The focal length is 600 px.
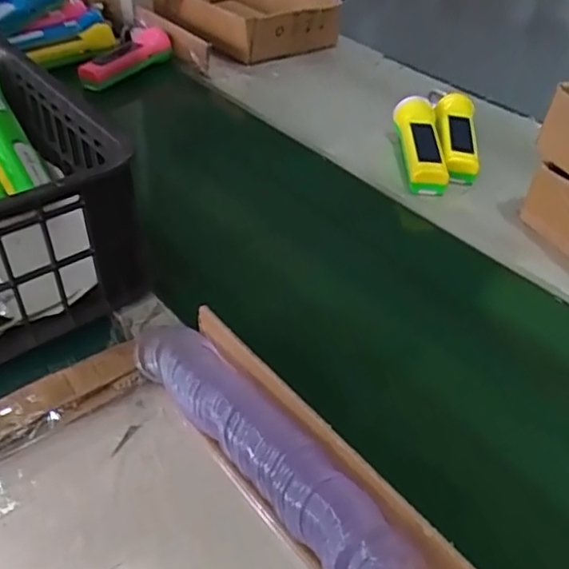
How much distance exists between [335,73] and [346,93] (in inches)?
1.54

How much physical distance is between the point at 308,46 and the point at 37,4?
0.47 m

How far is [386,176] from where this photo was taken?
807 mm

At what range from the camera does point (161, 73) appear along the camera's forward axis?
0.95 m

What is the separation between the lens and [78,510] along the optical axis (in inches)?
14.94

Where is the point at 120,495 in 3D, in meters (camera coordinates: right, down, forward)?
(-0.107, 0.137, 0.389)

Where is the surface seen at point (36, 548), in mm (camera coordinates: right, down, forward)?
(-150, 159, 361)

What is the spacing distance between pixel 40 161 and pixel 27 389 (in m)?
0.28

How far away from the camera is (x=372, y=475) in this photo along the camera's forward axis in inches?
13.92

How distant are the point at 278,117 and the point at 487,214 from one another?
1.502 ft

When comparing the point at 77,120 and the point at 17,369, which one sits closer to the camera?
the point at 17,369

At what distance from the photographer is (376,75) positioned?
1.07 metres

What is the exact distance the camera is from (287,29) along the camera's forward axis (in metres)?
1.01

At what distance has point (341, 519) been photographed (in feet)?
1.10

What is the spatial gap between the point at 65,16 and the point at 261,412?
37.07 inches

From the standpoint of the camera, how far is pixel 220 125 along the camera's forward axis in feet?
3.29

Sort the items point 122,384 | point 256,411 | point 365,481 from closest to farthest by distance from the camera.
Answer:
point 365,481, point 256,411, point 122,384

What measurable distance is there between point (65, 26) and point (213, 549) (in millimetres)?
938

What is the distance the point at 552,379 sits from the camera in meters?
0.59

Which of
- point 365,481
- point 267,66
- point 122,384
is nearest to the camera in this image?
point 365,481

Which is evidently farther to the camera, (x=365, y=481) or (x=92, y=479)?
(x=92, y=479)

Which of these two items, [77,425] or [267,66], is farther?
[267,66]

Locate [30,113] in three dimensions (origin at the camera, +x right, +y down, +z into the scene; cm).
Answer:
(-27.5, -18.5, 64.8)
